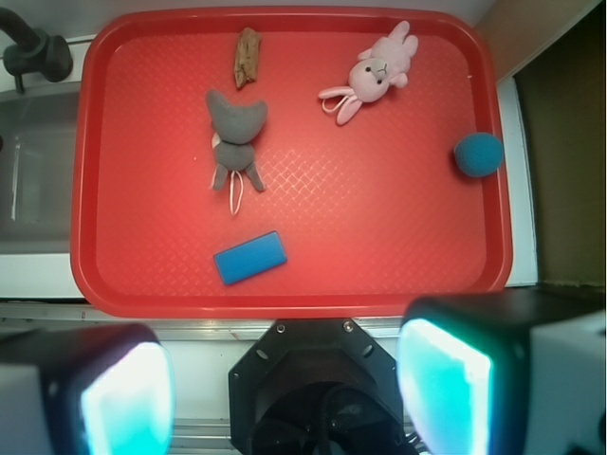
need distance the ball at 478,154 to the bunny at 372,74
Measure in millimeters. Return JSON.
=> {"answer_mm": 127}
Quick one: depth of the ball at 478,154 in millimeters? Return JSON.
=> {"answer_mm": 288}
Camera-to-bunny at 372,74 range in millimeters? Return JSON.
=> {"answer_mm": 293}
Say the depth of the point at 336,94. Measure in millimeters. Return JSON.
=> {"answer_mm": 305}
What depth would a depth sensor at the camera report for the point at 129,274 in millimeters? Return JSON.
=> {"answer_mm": 297}
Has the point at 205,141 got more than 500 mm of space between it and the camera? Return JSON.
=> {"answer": false}
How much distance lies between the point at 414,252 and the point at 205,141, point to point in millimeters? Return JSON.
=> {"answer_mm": 233}
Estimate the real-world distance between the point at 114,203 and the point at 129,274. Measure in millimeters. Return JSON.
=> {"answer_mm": 72}
